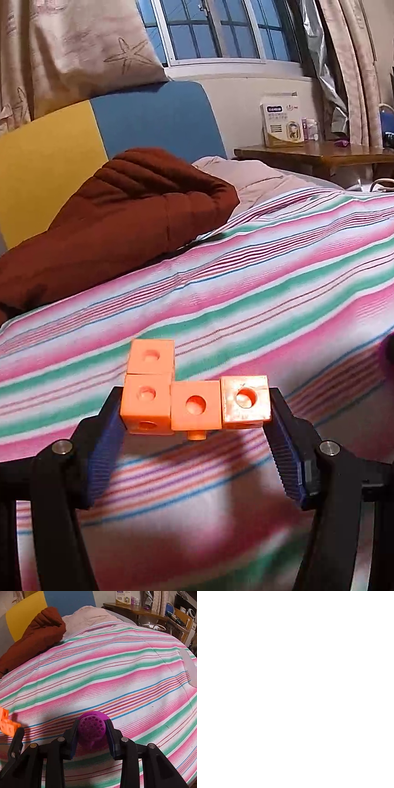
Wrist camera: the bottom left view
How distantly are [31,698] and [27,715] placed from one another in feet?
0.132

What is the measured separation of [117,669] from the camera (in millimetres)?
193

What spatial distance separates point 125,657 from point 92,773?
244 millimetres

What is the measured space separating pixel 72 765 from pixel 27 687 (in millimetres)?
200

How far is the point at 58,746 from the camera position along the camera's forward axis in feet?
0.201

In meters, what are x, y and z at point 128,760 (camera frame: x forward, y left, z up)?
(0.050, -0.023, -0.050)

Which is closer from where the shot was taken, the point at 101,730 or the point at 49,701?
the point at 101,730

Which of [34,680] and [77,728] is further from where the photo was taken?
[34,680]

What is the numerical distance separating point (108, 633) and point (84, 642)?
0.305ft

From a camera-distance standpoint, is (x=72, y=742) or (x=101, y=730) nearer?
(x=72, y=742)

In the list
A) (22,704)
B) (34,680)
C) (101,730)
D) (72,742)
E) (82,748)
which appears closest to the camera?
(72,742)

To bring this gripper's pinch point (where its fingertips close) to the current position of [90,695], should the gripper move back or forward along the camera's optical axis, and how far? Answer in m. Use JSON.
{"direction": "forward", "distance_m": 0.039}

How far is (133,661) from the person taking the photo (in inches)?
8.00

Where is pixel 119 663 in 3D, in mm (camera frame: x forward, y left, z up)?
(202, -48, 61)

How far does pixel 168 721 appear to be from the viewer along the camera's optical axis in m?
0.128

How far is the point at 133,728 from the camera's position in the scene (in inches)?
5.16

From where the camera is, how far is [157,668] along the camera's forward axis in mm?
192

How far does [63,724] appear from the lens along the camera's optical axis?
0.140 m

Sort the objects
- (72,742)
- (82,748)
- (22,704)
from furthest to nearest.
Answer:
(22,704) → (82,748) → (72,742)

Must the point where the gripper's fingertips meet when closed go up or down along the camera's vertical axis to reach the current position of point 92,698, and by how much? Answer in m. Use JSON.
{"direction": "up", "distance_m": 0.030}

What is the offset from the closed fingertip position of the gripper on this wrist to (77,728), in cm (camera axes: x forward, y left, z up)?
(-3.1, 1.6, 0.3)

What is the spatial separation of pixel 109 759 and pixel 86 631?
368mm

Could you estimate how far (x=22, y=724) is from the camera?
0.137m

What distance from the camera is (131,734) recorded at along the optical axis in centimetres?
12.6

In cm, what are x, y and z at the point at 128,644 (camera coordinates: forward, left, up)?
(23.7, -8.9, 13.1)

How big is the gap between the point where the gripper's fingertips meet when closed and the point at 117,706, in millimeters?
50

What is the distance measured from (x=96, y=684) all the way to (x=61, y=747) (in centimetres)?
12.9
